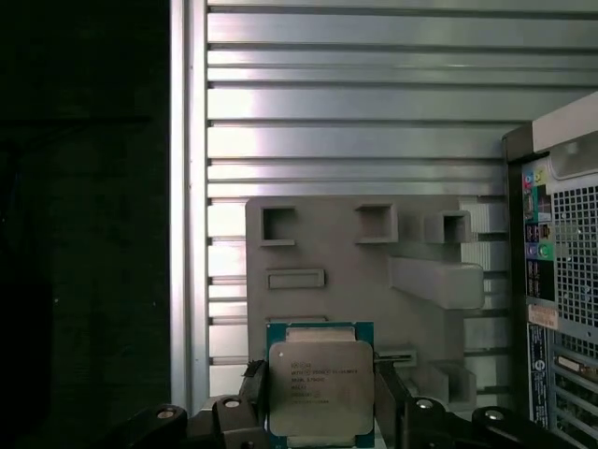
Measured from the camera, point (434, 289) is 9.8 in away.
The image puts point (147, 265) at a depth of 46.0 in.
From the lens, point (52, 406) is about 45.4 in away.
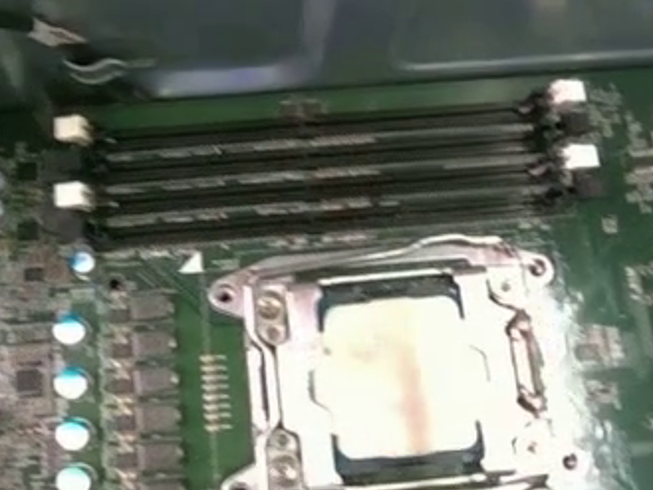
Measured from the camera, point (421, 461) is 9.0 in away.
The image puts point (435, 94) at a depth of 10.1 in.
From the lens, point (266, 481) is about 8.7 in away.
